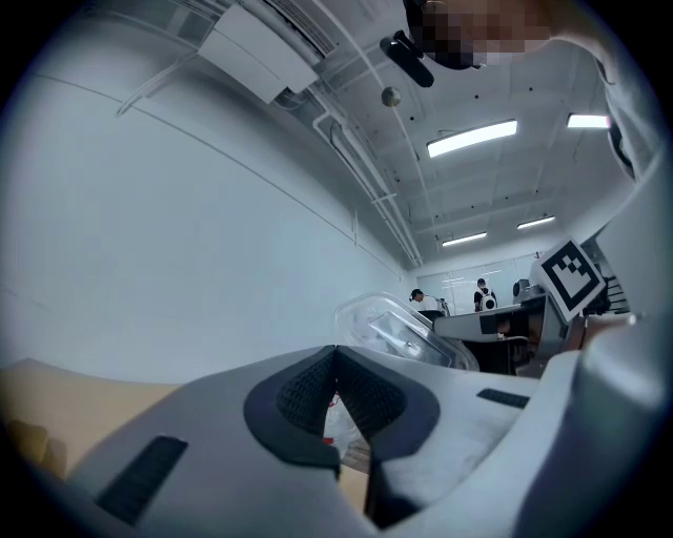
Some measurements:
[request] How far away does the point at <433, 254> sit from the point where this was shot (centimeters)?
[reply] ~452.5 centimeters
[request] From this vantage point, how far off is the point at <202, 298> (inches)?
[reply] ~26.1 inches
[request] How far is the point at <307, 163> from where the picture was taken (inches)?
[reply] ~63.7 inches
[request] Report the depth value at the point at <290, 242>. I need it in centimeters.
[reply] ~124.1 centimeters
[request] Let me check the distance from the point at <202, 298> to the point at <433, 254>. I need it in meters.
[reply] ~5.419 meters
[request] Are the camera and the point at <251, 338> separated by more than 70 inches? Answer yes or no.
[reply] no
